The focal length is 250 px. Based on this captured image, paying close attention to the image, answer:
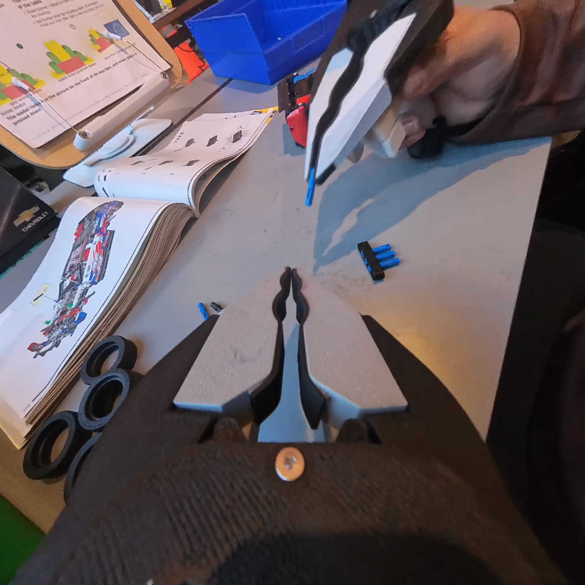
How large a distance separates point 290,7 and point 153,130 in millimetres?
417

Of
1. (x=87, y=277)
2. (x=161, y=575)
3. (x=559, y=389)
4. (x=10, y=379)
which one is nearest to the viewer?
(x=161, y=575)

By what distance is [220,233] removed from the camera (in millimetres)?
277

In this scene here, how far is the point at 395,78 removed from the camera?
144mm

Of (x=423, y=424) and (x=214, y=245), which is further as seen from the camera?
(x=214, y=245)

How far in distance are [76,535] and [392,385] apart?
0.074 metres

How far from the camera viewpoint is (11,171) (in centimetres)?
121.1

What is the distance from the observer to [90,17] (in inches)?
15.44

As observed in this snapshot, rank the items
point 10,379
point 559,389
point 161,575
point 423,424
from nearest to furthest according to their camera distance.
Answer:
point 161,575 → point 423,424 → point 559,389 → point 10,379

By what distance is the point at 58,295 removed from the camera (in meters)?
0.277

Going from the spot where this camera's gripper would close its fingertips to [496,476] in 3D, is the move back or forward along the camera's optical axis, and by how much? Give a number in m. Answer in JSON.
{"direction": "back", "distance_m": 0.101}

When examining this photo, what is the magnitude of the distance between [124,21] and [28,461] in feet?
2.116

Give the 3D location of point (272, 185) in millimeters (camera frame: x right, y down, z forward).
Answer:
(-25, -130, 300)

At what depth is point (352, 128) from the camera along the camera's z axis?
0.152 metres

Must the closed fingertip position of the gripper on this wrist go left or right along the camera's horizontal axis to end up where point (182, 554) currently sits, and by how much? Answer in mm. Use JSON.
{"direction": "left", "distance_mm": 17}

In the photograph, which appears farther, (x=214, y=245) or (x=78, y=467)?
(x=214, y=245)

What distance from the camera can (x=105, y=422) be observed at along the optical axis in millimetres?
164

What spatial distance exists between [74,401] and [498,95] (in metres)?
0.433

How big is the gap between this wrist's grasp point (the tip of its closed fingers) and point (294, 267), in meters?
0.070

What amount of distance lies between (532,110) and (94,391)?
0.423 meters

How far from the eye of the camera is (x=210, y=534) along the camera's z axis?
4.1 cm

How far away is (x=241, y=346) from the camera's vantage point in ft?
0.267

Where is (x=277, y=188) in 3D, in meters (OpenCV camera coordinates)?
(-0.018, -0.124, 0.293)

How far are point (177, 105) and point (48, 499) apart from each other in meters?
0.726

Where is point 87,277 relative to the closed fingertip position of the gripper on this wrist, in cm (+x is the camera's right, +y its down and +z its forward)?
(-22.2, -0.1, 11.5)

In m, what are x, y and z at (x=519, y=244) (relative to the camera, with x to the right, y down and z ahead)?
(0.162, -0.035, 0.176)

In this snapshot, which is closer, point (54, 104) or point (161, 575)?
point (161, 575)
